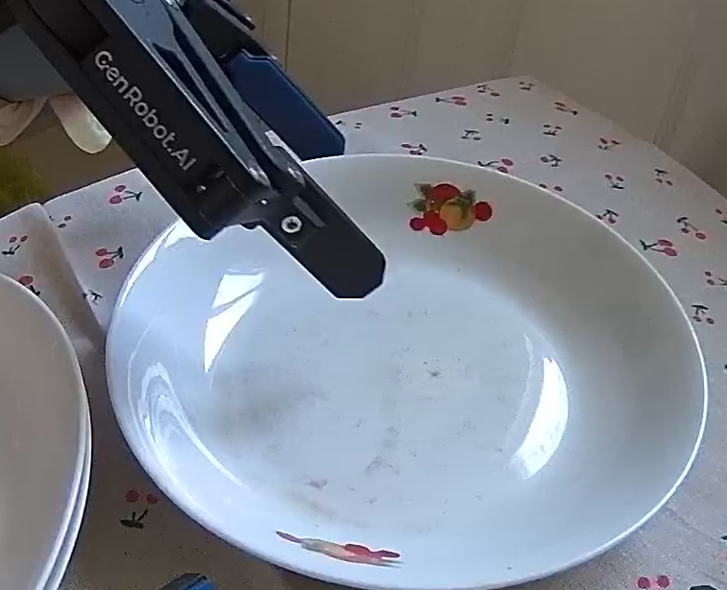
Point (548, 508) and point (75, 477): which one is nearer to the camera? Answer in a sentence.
Point (75, 477) is closer.
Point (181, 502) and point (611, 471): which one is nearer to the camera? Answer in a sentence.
Point (181, 502) is closer.
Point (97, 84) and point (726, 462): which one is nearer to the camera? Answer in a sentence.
Point (97, 84) is closer.
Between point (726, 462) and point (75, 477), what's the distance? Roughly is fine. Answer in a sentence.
It's about 0.20 metres.
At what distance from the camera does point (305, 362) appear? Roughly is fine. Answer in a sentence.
I'd estimate 0.24 metres.
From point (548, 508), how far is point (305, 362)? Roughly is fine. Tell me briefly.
~0.09 metres
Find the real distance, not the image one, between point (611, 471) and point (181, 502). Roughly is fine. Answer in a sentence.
They're about 0.12 metres apart.
